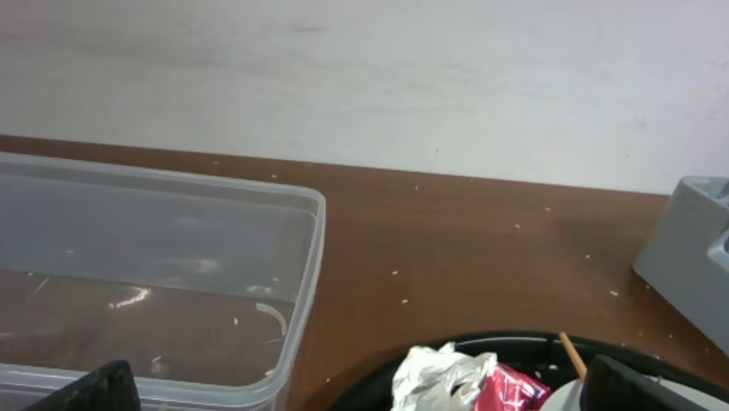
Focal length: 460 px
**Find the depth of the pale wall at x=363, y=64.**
573 mm.

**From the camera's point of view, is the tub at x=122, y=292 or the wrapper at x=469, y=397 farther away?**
The tub.

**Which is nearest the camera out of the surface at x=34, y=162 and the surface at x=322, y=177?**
The surface at x=34, y=162.

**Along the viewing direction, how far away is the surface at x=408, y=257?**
455 mm.

